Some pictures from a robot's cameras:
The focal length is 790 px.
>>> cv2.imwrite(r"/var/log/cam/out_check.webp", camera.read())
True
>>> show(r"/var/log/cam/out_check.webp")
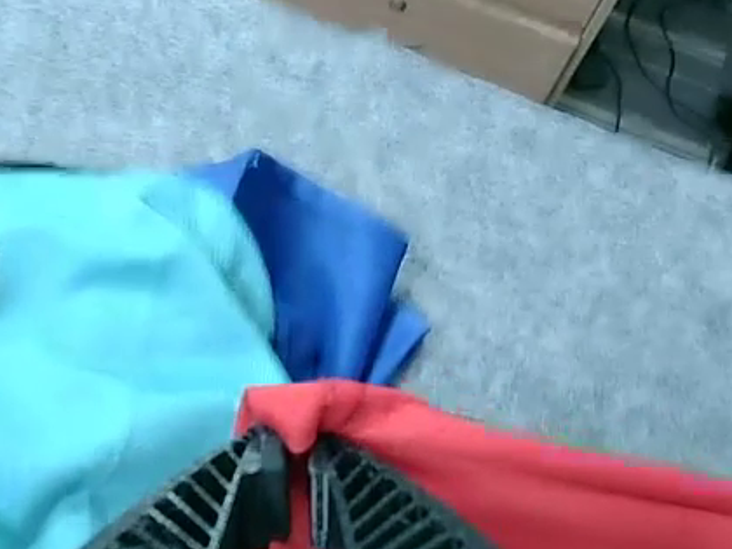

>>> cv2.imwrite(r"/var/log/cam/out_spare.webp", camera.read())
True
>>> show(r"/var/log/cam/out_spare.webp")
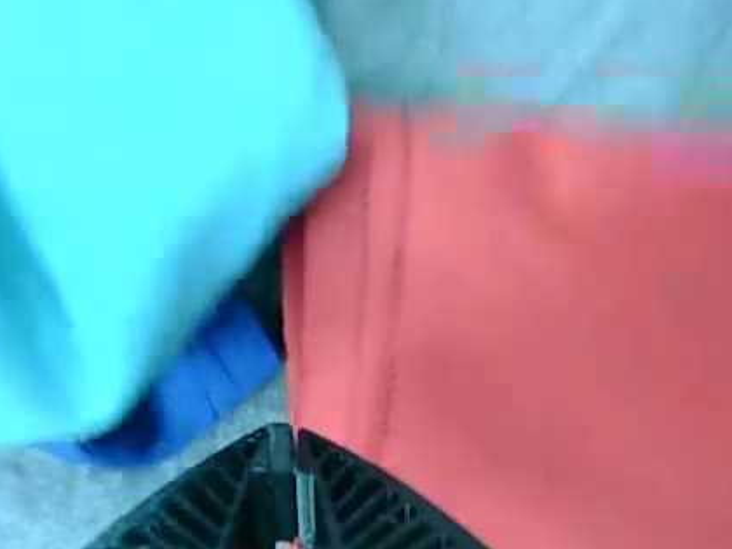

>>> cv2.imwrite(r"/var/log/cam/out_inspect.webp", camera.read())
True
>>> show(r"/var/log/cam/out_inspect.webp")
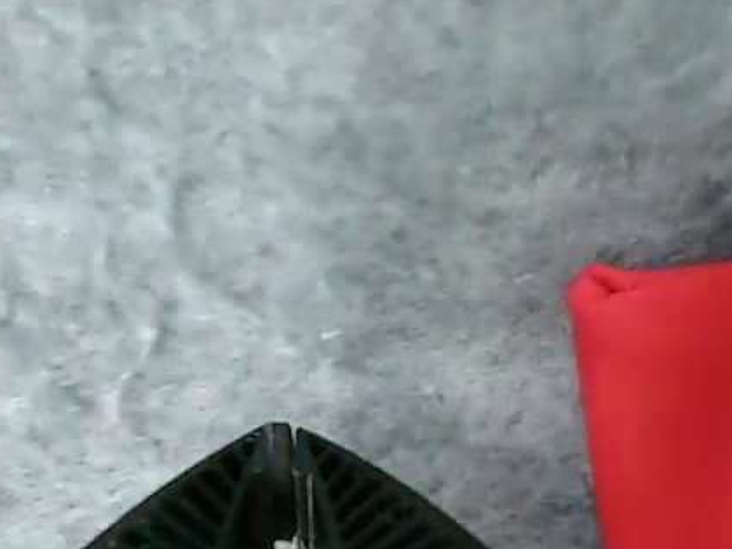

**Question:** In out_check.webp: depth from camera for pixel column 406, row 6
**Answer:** about 1003 mm

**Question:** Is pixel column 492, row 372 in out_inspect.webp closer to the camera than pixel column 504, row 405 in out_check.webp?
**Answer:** yes

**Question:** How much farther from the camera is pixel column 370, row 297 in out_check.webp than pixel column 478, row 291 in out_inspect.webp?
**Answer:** 141 mm

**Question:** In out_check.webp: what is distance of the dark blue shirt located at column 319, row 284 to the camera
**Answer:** about 278 mm

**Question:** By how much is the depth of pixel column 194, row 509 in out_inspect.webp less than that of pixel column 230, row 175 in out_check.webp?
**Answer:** 180 mm

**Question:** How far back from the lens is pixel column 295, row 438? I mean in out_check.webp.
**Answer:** about 127 mm

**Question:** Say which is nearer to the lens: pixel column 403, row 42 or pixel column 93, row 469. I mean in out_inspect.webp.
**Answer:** pixel column 403, row 42

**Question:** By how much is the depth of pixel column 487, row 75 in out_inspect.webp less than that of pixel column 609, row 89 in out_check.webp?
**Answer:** 1111 mm

